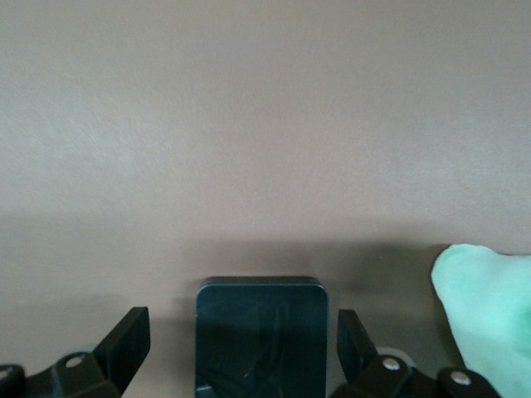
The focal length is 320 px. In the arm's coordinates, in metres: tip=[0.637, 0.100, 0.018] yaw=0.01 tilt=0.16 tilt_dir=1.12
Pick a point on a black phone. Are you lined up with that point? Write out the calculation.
Black phone: pixel (260, 340)
Where the gripper would land: (246, 310)
Gap right in the picture ≈ 0.008 m
Gap up in the picture ≈ -0.017 m
Picture right, in the arm's axes = (cos(yaw), sin(yaw)) = (cos(0.01), sin(0.01)) = (1.000, 0.010)
Picture up, in the arm's axes = (-sin(yaw), cos(yaw)) = (-0.010, 1.000)
Move = gap right * picture right + gap up * picture up = 0.008 * (1.000, 0.010) + (-0.017) * (-0.010, 1.000) = (0.008, -0.017) m
Target = tip + move = (0.637, 0.100) + (0.008, -0.017) = (0.645, 0.083) m
Distance to move = sqrt(0.008^2 + (-0.017)^2) = 0.019 m
Lined up (within 0.02 m)? 0.019 < 0.02, so yes
